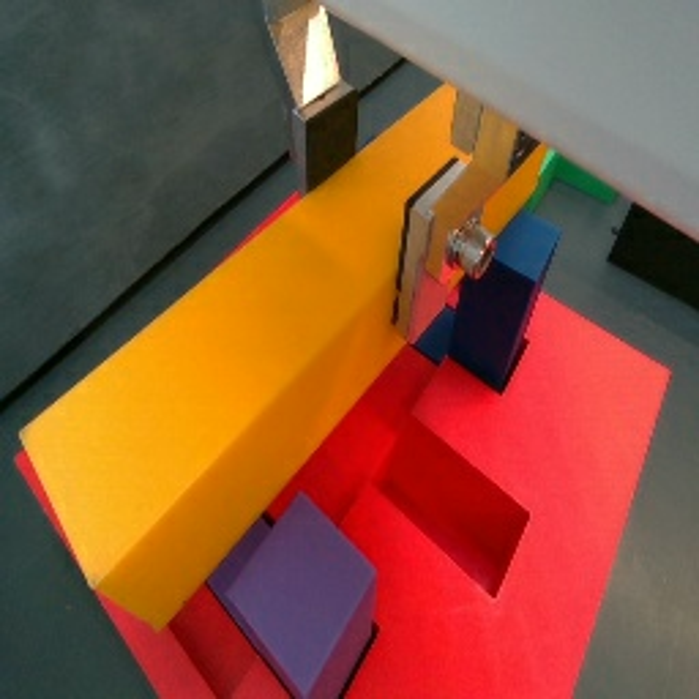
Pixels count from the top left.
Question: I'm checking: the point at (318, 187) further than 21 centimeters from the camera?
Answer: no

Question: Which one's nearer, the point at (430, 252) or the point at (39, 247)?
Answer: the point at (430, 252)

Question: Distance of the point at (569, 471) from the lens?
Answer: approx. 19.1 centimeters

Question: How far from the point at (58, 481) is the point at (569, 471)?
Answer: approx. 19.2 centimeters

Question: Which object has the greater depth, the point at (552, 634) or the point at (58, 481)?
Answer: the point at (552, 634)

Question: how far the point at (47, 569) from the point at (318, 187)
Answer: approx. 21.8 centimeters

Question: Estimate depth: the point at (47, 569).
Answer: approx. 22.9 centimeters

